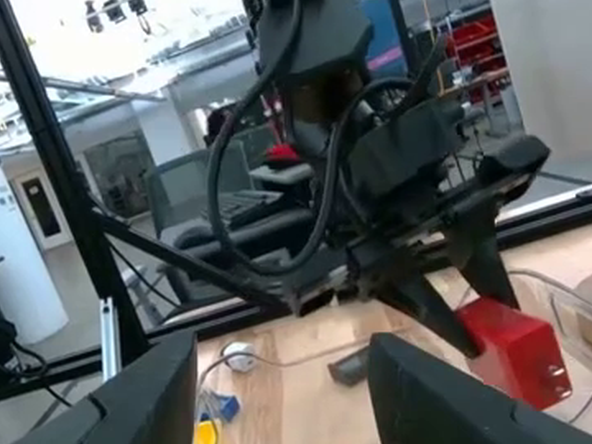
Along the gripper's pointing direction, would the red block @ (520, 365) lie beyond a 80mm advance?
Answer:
yes
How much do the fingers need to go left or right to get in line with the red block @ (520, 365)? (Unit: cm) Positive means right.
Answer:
+13.8
